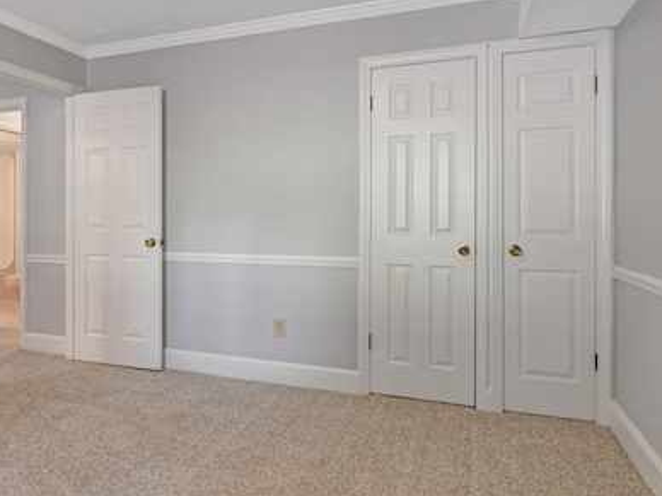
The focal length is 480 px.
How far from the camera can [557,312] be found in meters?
2.78

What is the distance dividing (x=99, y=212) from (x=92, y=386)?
3.97ft

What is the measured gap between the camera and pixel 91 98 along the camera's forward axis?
3.30 m

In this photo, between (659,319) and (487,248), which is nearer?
(659,319)

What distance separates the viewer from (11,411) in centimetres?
254

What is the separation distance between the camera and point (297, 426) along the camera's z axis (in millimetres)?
2554

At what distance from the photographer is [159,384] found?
3.07 m

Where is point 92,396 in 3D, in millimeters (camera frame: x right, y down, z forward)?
(-1445, 895, 2821)

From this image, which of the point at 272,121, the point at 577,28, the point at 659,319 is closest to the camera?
the point at 659,319

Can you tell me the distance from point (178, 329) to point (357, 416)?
143cm

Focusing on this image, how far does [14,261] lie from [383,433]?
5875 millimetres

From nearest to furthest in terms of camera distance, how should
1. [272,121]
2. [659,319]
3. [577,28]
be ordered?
1. [659,319]
2. [577,28]
3. [272,121]

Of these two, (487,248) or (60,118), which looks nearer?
(487,248)

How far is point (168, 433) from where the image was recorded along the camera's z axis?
2388mm

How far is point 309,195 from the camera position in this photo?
121 inches

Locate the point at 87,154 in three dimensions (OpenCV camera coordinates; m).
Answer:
(-1.80, -0.69, 3.35)

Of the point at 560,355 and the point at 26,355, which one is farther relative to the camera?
the point at 26,355

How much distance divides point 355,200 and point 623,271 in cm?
138

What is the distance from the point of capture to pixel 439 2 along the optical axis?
2782 mm

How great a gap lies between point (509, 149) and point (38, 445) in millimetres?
2828

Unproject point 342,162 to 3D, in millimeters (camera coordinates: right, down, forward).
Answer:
(53, -530, 2990)

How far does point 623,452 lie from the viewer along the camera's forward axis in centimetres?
243

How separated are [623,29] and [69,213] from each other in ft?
11.7
